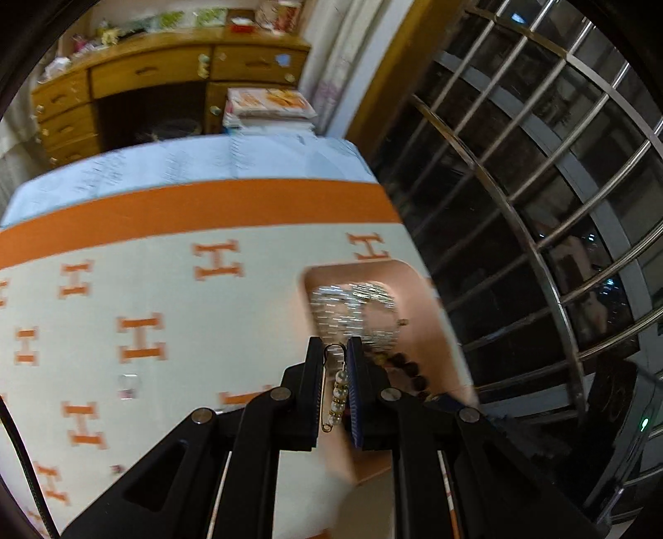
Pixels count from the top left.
Query: Report the depth value at the point at column 199, row 251. (in centimeters) Digits only.
Result: 23.5
Query: So how far away from us is the point at column 336, row 91 in this picture? (in centimeters) Digits only.
Result: 78.3
Query: Answer this for the image: the point at column 504, row 259 closer to the camera than the point at column 154, row 103? Write 1 for yes and 0 for no.
Result: 1
